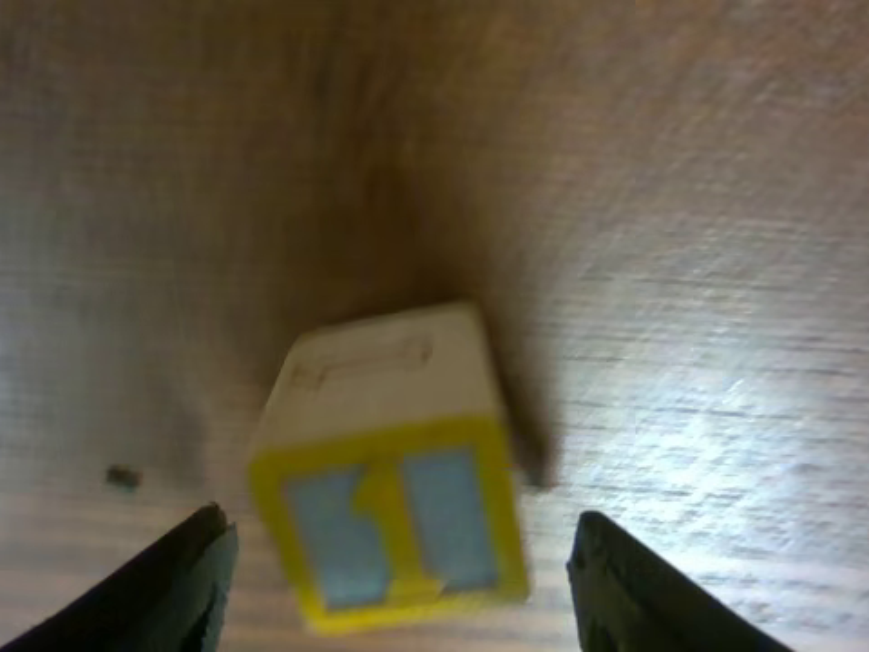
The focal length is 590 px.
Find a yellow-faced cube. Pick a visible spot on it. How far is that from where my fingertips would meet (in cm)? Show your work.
Where the fingertips would meet: pixel (397, 540), depth: about 9.5 cm
Yellow-faced cube: pixel (381, 462), depth: about 6.8 cm
Forward = object depth - fingertip depth = 6.8 - 9.5 = -2.7 cm
Right of the fingertips: about -0.2 cm
Down from the fingertips: about -1.9 cm
Distance = sqrt(forward^2 + right^2 + down^2) = sqrt((-2.7)^2 + (-0.2)^2 + (-1.9)^2) = 3.3 cm
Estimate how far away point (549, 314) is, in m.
0.092
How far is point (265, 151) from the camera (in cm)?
8.3
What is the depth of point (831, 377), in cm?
9.6
